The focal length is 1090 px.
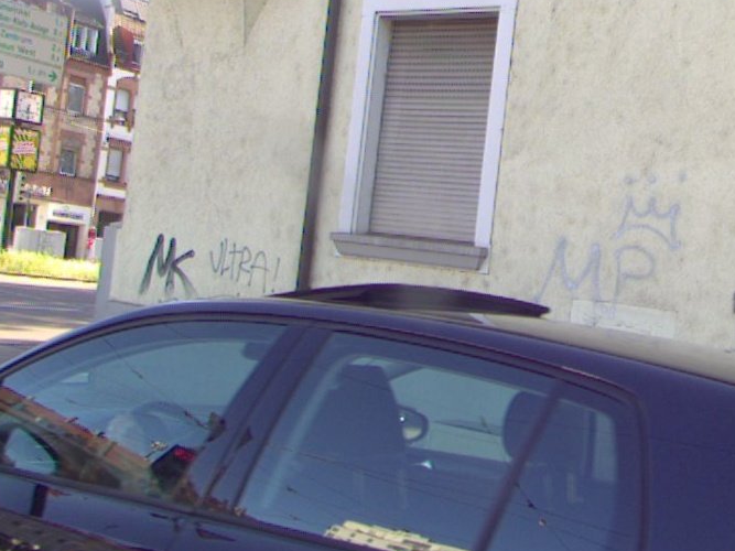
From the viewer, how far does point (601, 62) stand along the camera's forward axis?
7.57 metres

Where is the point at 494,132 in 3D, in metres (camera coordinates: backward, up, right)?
(-8.14, 1.03, 0.96)

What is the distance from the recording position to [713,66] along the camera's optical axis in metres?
7.04

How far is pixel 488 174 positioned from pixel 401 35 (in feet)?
5.21

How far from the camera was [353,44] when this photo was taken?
9.13 meters

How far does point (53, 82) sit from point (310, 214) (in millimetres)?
4047

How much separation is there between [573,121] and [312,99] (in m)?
2.59

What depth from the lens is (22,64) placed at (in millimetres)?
11596

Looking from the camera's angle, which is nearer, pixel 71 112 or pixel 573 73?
pixel 573 73

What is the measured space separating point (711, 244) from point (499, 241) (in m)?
1.69

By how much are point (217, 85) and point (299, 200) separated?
1.47 meters

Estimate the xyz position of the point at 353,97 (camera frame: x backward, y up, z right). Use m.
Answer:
(-9.13, 1.40, -0.09)

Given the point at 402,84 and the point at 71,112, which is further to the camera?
the point at 71,112

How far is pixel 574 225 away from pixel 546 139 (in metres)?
0.67

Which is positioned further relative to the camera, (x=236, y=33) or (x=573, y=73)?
(x=236, y=33)

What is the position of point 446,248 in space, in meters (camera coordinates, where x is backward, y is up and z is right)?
(-8.21, 0.20, 0.61)

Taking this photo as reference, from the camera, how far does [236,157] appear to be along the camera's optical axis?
9.98 meters

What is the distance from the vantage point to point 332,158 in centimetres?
921

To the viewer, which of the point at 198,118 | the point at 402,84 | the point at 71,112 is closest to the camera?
the point at 402,84

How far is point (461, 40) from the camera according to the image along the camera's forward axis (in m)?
8.66

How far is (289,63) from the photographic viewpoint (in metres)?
9.61

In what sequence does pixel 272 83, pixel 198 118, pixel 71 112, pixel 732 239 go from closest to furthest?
pixel 732 239, pixel 272 83, pixel 198 118, pixel 71 112

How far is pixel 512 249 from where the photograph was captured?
7972 millimetres
